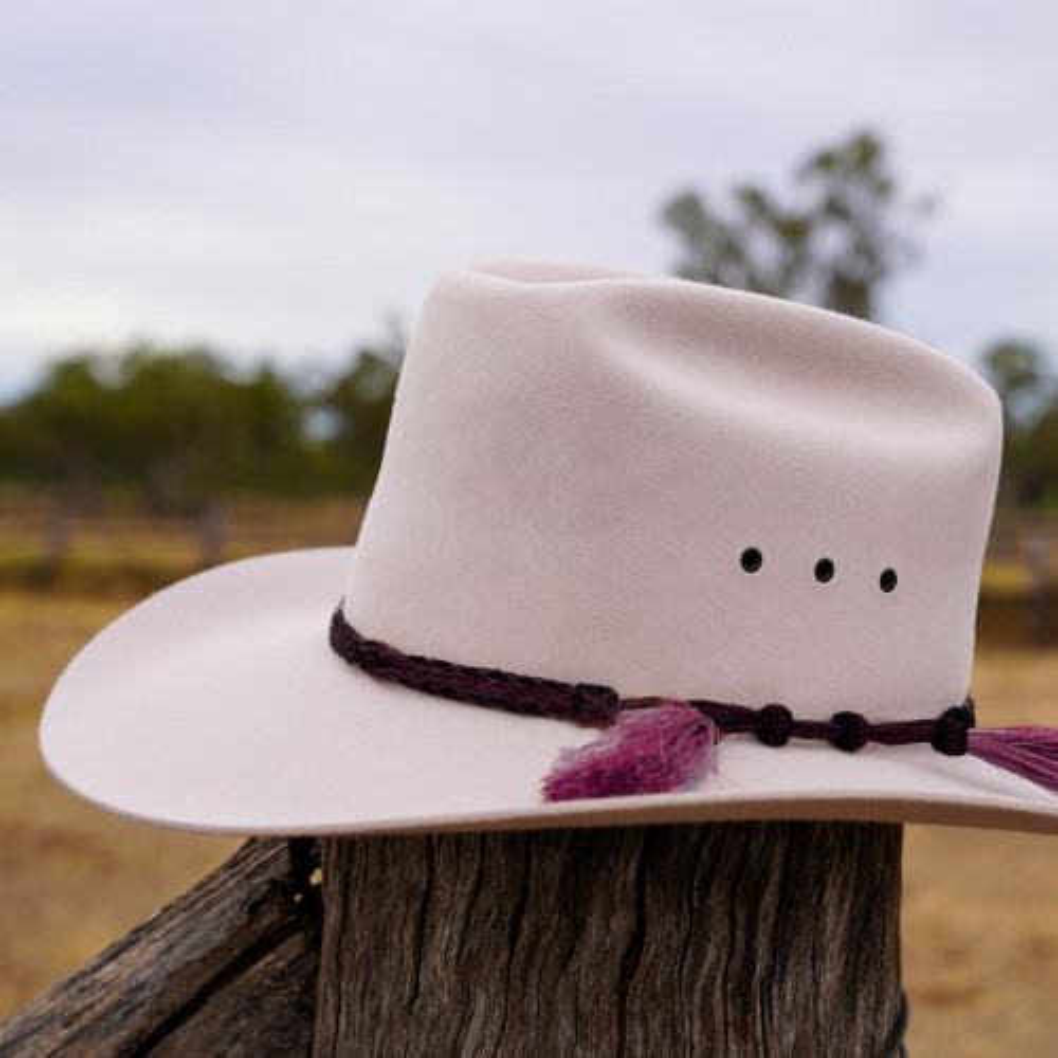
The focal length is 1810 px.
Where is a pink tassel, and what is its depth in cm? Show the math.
Pixel: (637, 756)
Edges: (544, 783), (718, 733)
Apparent size = sqrt((718 - 544)^2 + (783 - 733)^2) = 181 px
Real size: about 5.0 cm
Distance from the camera = focal length * real size / apparent size = 1810 * 5.0 / 181 = 50.0 cm
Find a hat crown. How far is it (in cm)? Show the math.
Pixel: (678, 491)
Edges: (386, 453), (982, 542)
Apparent size = sqrt((982 - 386)^2 + (542 - 453)^2) = 603 px
Real size: about 18.4 cm
Distance from the camera = focal length * real size / apparent size = 1810 * 18.4 / 603 = 55.2 cm
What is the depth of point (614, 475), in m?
0.540
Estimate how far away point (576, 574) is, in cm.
54.3
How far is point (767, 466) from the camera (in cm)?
54.1
